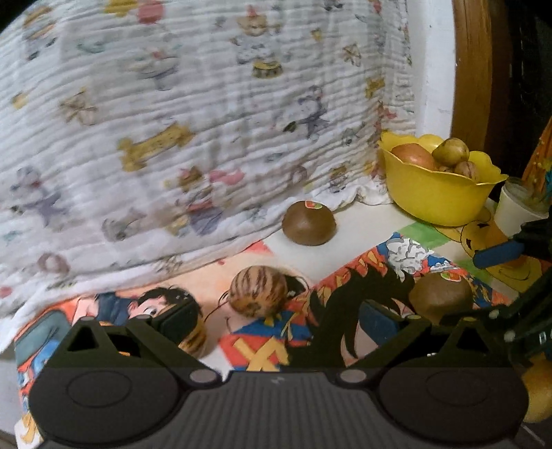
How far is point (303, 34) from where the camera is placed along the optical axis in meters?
0.21

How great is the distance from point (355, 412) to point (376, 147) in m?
0.41

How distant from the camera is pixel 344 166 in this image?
365mm

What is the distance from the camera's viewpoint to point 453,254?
0.28 m

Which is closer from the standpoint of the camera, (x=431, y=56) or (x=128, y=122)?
(x=128, y=122)

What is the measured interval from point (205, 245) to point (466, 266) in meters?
0.32

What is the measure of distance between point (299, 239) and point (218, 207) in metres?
0.11

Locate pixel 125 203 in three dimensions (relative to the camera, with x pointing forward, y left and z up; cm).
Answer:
(20.2, 14.0, 3.3)

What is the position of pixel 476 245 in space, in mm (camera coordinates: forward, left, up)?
(296, -295, -8)

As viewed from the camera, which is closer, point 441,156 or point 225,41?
point 225,41

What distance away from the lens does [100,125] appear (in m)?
0.16

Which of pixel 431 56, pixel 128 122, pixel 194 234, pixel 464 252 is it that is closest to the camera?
pixel 128 122

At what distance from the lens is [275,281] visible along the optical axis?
21.8cm

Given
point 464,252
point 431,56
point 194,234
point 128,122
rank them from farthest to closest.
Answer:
point 431,56 > point 464,252 > point 194,234 > point 128,122

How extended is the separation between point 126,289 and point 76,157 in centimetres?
15.1

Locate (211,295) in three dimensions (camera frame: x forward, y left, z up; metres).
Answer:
(0.257, 0.070, -0.059)

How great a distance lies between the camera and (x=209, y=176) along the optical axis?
0.24 metres

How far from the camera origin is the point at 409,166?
0.945ft

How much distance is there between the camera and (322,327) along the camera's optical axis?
0.22m

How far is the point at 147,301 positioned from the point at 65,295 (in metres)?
0.10

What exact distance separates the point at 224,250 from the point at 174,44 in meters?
0.23

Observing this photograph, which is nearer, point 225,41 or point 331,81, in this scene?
point 225,41

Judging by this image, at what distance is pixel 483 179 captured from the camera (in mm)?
310
